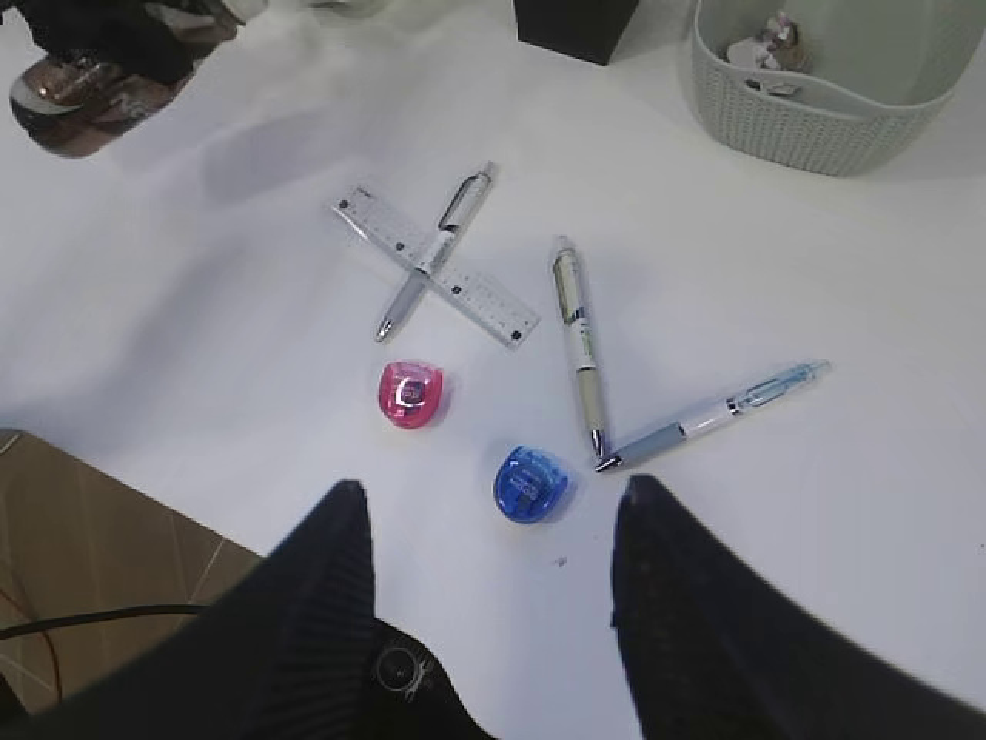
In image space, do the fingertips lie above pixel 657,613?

yes

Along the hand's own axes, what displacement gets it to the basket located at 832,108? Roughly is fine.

20 cm right, 2 cm up, 33 cm forward

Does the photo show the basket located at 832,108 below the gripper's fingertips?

no

